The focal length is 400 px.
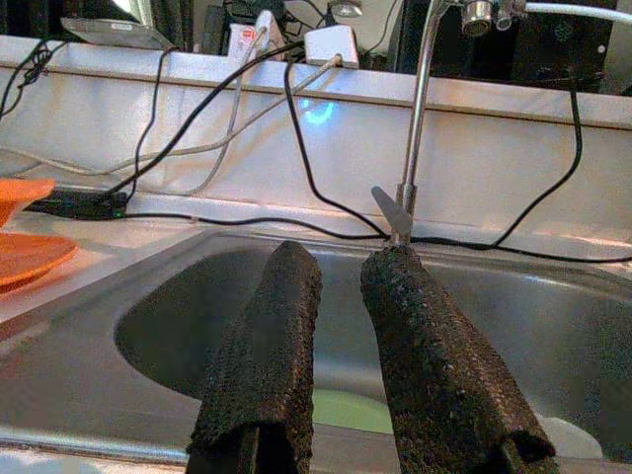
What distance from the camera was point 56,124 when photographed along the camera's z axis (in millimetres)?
578

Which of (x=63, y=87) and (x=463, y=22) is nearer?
(x=463, y=22)

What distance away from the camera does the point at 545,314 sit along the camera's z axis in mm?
468

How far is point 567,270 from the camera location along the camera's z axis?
510 millimetres

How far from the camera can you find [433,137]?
0.569 m

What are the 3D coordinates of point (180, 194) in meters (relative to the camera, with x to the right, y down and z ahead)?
(-0.204, -0.060, 0.590)

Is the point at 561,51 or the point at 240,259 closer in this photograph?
the point at 240,259

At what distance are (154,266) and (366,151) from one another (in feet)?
1.130

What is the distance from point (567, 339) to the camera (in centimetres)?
44.8

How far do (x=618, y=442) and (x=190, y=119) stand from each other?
0.581 meters

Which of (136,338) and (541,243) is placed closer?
(136,338)

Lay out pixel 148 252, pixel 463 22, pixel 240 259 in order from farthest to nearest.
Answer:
pixel 240 259
pixel 148 252
pixel 463 22

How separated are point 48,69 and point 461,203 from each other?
633 millimetres

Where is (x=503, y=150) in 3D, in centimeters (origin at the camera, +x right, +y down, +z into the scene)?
(27.2, -12.2, 56.8)

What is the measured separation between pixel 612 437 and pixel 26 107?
0.841 metres

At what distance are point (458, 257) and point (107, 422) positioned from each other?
0.463m

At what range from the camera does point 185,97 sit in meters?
0.561

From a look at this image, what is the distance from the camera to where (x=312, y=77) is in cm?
49.9

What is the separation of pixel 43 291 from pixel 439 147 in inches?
19.86

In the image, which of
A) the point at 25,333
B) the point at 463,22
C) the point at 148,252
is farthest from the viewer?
the point at 148,252

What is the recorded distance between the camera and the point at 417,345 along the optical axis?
68 millimetres

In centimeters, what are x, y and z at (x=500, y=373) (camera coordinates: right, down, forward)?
(2.9, 2.2, 6.1)

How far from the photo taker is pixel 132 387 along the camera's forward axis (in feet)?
0.527
